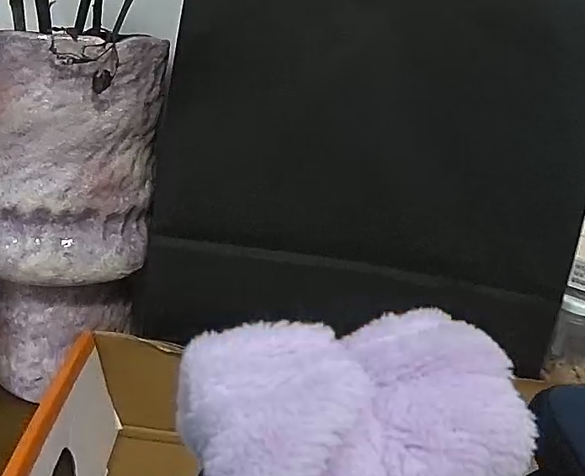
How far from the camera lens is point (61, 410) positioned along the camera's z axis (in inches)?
11.05

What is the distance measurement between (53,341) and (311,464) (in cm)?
32.8

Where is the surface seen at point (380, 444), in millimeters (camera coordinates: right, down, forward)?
(13, 30, 87)

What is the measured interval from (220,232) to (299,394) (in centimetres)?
27.0

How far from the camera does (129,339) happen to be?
13.71 inches

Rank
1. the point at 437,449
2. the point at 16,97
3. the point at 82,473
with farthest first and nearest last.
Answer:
1. the point at 16,97
2. the point at 82,473
3. the point at 437,449

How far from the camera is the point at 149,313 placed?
366 mm

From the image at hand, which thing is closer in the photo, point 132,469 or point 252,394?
point 252,394

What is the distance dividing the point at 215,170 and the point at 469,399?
0.897 ft

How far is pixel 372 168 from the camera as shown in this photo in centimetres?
34.7

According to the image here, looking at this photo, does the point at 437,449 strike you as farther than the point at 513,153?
No

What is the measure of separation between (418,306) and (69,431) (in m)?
0.208

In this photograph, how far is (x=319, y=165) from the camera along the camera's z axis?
34.7 centimetres

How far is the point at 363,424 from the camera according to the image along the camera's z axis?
0.292 ft

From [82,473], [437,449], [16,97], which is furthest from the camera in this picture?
[16,97]

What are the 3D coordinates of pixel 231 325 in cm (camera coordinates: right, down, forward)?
(-3.6, 5.1, 36.8)

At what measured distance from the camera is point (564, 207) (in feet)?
1.123

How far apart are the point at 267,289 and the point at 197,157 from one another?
0.086 m

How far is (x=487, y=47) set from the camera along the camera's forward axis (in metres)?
0.325

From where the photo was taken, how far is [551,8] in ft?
1.029

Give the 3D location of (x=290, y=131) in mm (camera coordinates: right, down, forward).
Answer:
(-1, -59, 343)

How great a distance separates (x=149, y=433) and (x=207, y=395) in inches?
11.48
